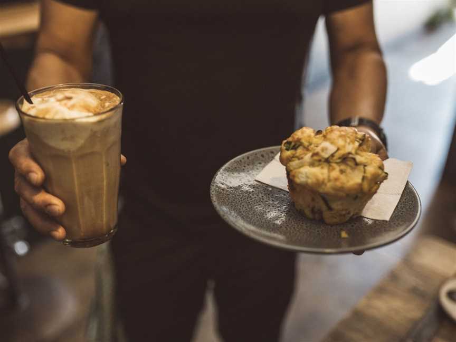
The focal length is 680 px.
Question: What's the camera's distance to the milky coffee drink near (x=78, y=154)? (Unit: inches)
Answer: I'd say 22.6 in.

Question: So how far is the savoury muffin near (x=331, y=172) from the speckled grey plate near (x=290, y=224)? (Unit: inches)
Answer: Around 2.3 in, point to point.

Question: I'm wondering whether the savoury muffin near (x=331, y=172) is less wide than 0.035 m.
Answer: no

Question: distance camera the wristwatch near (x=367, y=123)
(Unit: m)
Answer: About 0.727 m from the camera.

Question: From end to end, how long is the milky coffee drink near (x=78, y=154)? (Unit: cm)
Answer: 13.8 cm, roughly.

